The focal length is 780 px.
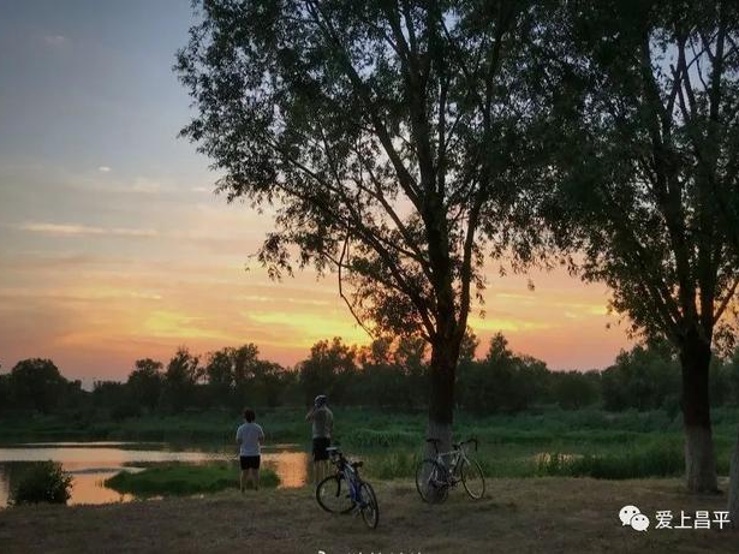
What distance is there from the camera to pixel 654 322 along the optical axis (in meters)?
15.6

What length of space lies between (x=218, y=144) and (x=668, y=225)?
8.06m

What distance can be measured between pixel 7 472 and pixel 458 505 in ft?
77.9

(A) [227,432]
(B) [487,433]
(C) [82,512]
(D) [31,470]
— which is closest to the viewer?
(C) [82,512]

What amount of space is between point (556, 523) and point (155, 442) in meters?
47.1

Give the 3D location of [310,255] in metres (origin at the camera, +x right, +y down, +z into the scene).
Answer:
(-1.08, -0.40, 14.32)

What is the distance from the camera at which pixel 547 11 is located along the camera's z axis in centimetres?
1285

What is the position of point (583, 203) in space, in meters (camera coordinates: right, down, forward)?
(3.22, -1.10, 11.71)

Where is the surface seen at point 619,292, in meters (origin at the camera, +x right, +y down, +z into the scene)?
(5.08, 0.32, 15.82)

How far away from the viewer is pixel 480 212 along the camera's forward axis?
14019mm

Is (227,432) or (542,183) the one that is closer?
(542,183)

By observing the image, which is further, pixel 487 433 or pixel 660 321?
pixel 487 433

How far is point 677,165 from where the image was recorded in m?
12.7

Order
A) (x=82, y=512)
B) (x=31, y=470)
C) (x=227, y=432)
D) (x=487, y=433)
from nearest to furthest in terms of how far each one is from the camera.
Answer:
(x=82, y=512), (x=31, y=470), (x=487, y=433), (x=227, y=432)

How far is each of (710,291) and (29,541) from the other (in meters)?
12.0

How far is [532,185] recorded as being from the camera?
1288 centimetres

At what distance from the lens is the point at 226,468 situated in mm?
27012

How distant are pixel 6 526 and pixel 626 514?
29.9 ft

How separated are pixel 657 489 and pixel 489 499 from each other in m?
3.75

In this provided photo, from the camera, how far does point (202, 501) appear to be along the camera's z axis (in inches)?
543

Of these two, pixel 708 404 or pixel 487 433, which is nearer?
pixel 708 404

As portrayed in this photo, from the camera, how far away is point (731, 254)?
13.6 meters

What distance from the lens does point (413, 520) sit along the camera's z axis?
11694 mm
